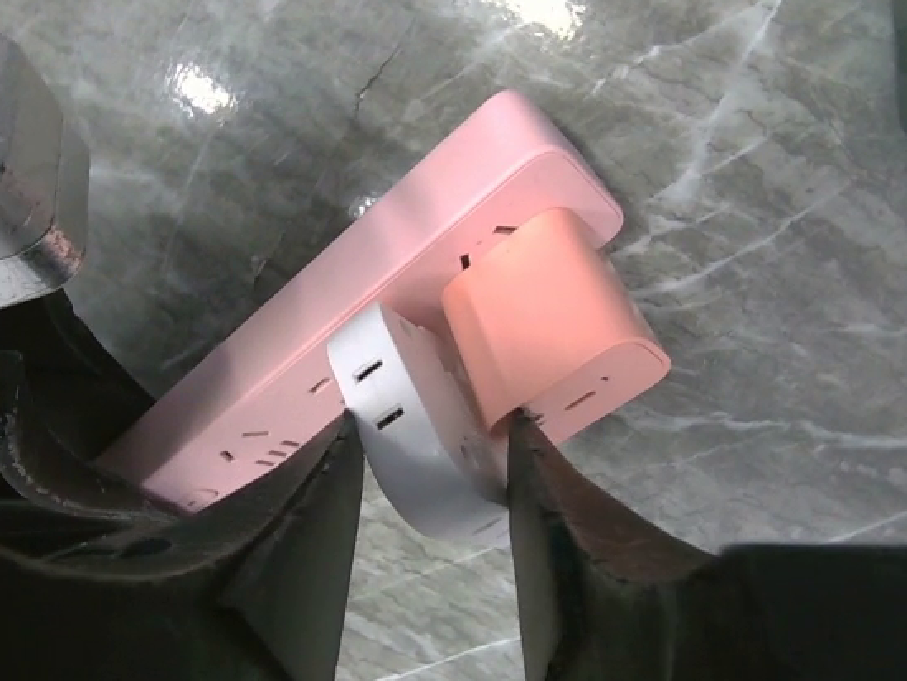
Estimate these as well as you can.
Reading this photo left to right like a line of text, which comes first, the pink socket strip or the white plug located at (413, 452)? the pink socket strip
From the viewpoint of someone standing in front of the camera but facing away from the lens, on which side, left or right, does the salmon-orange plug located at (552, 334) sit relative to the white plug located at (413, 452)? right
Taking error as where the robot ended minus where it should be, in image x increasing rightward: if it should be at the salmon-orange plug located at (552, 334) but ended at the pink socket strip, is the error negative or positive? negative
